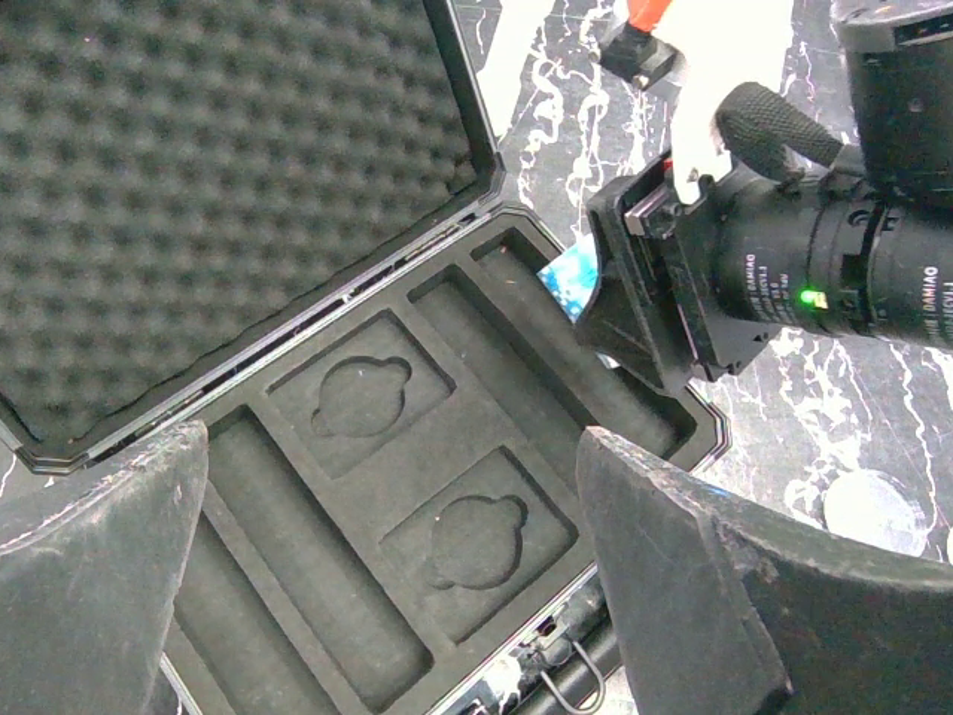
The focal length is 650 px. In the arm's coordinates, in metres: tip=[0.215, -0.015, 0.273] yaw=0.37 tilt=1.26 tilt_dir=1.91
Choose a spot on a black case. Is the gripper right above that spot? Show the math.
Black case: at (133, 189)
Going straight down, the gripper lands at: (355, 543)
Error right in the image ≈ -0.124 m
Error up in the image ≈ 0.173 m
Image right, in the arm's axes = (cos(yaw), sin(yaw)) = (cos(0.37), sin(0.37)) = (0.932, 0.362)
Image up, in the arm's axes = (-sin(yaw), cos(yaw)) = (-0.362, 0.932)
Move = error right × image right + error up × image up = -0.124 × (0.932, 0.362) + 0.173 × (-0.362, 0.932) = (-0.178, 0.116) m
Target = tip + move = (0.215, -0.015) + (-0.178, 0.116) = (0.037, 0.101) m
Distance to move = √((-0.178)² + 0.116²) = 0.212 m
Lined up (within 0.02 m)? 0.212 ≥ 0.02, so no
